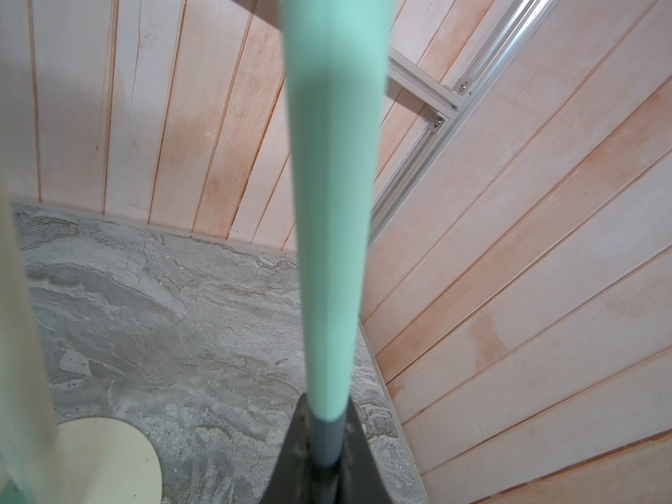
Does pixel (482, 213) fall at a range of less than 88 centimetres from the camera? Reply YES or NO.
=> YES
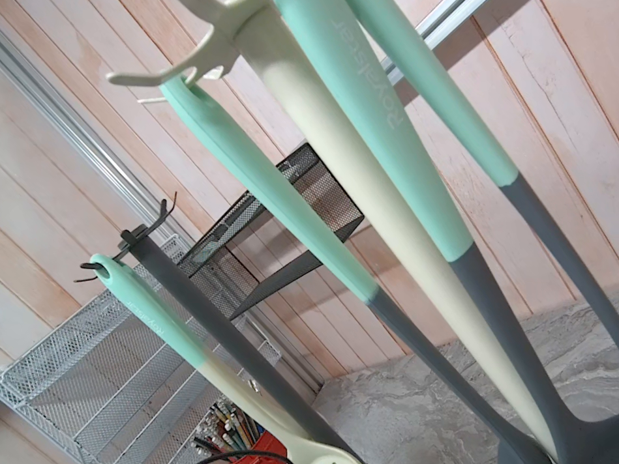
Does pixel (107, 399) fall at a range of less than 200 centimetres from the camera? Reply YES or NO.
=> YES
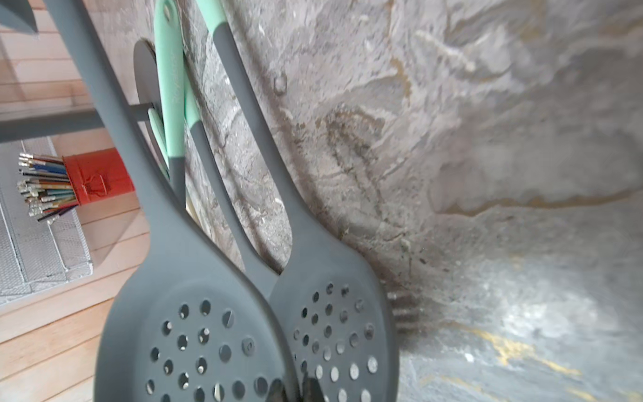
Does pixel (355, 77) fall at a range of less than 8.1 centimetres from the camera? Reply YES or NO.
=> NO
